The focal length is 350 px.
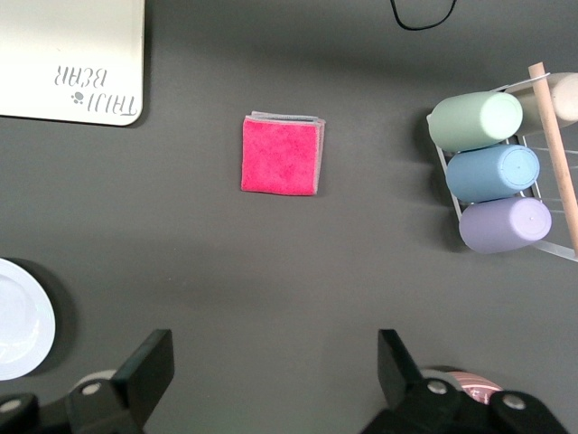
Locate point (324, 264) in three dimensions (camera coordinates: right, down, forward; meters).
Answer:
(0.055, 0.077, 0.588)

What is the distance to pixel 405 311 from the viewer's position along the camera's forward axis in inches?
23.51

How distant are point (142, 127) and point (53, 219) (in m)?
0.221

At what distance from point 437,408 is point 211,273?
532 mm

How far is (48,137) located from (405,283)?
25.15 inches

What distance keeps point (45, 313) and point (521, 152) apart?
0.743 metres

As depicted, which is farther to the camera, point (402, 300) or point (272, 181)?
point (402, 300)

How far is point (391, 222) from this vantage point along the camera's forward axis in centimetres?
57.4

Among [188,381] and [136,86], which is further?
[188,381]

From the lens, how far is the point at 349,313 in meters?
0.600

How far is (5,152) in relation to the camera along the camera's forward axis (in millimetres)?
572

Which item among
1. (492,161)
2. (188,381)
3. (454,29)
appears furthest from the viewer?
(188,381)

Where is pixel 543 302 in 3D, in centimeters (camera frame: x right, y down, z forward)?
(42.8, 14.3, 58.9)

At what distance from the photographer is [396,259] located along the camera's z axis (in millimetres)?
583

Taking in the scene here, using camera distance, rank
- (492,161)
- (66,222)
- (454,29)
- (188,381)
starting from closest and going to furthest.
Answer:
(492,161) < (454,29) < (66,222) < (188,381)

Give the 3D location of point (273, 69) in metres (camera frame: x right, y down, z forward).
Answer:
(-0.029, -0.231, 0.540)

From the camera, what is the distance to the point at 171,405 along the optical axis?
2.084ft

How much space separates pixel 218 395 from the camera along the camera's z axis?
63.0 centimetres

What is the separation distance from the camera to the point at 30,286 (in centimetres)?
57.1

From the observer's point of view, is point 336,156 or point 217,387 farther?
point 217,387

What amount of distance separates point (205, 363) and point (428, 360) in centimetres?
39.5

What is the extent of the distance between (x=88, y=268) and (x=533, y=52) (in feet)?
2.613

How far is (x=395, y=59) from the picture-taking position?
0.533 m
